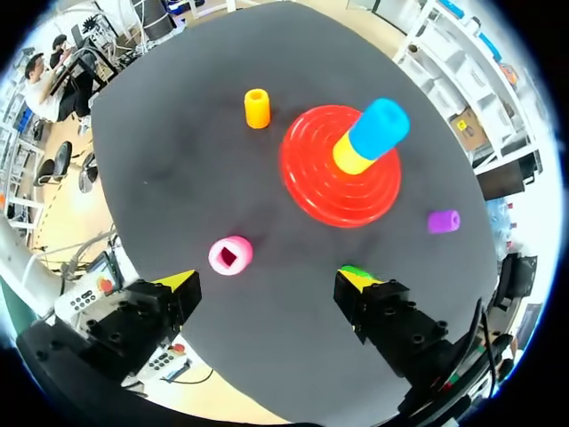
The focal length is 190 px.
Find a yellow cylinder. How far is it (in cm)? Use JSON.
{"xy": [258, 104], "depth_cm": 19.6}
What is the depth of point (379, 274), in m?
0.220
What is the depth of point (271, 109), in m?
0.249
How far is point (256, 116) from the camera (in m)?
0.218
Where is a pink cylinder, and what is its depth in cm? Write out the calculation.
Location: (229, 255)
Edge pixels: (222, 238), (239, 273)
Span in pixels = √((239 − 222)² + (273 − 238)²) = 39 px
Real span ≈ 3.6 cm
Depth = focal length × real span ÷ span in pixels = 190 × 3.6 ÷ 39 = 17.5 cm
